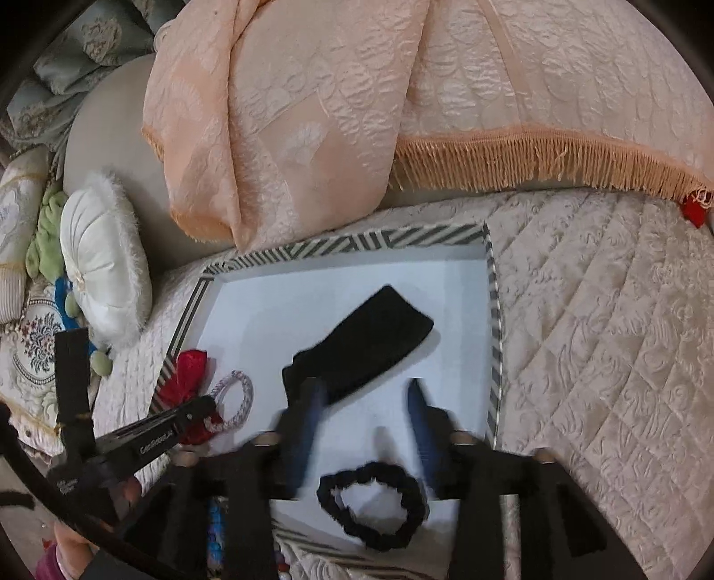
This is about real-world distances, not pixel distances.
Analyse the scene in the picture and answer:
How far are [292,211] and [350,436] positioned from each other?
0.237 metres

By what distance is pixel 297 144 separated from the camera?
0.716 feet

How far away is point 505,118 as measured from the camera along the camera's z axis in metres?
0.149

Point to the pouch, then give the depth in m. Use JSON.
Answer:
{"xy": [371, 339], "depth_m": 0.177}

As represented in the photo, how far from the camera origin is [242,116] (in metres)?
0.211

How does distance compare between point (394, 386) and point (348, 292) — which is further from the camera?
point (348, 292)

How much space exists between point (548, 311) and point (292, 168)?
0.261 m

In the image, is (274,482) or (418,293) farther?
(418,293)

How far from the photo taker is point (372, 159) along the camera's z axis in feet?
0.668

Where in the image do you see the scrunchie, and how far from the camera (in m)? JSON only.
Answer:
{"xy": [375, 504], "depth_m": 0.145}

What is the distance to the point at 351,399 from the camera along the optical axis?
189 mm

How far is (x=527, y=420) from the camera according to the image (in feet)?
0.444

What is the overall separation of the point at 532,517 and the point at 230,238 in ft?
1.448

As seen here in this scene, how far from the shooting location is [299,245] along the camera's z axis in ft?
0.802

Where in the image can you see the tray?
(491, 286)

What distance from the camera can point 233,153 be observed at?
0.244 m

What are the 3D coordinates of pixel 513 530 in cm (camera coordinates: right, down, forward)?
(8.9, 12.4, 10.4)

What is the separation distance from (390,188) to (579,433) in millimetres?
251

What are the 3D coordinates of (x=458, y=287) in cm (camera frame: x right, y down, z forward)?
(7.4, -2.2, 19.7)

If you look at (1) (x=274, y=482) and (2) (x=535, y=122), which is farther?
(2) (x=535, y=122)
